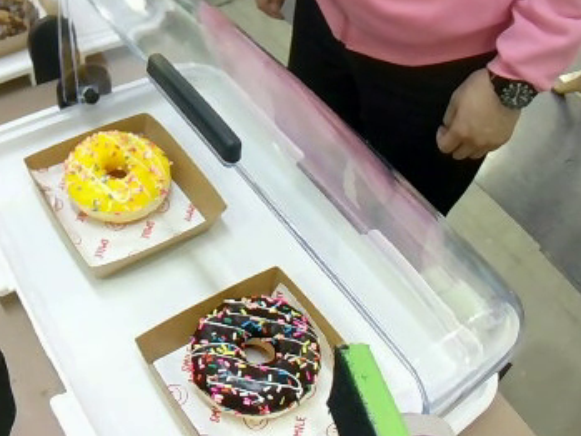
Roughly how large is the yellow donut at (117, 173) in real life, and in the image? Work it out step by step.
Actual span ≈ 9.2 cm
Opposite edges: (65, 177), (170, 177)
Span in pixels = 170 − 65 = 105 px
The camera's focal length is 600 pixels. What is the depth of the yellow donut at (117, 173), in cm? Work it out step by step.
Distance from the camera = focal length × actual span / span in pixels = 600 × 9.2 / 105 = 52.6 cm
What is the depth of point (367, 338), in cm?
45.6
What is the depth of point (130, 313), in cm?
46.1
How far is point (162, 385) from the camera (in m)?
0.409
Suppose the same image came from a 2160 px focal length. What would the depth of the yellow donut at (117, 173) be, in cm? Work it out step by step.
Distance from the camera = focal length × actual span / span in pixels = 2160 × 9.2 / 105 = 189.3 cm
